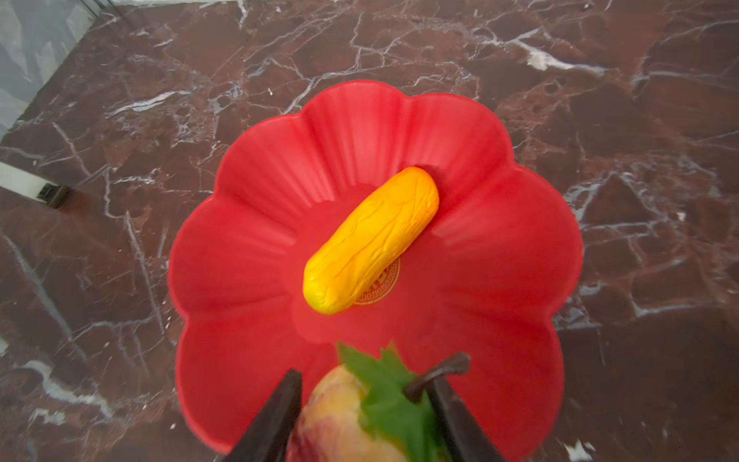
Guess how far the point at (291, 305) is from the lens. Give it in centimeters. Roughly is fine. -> 21 centimeters
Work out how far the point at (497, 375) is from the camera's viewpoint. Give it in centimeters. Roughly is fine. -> 14 centimeters
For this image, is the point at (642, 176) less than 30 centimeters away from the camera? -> yes
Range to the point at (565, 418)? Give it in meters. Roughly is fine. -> 0.16 meters
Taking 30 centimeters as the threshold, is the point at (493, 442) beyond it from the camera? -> no
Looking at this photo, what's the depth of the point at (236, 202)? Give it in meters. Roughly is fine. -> 0.21 meters
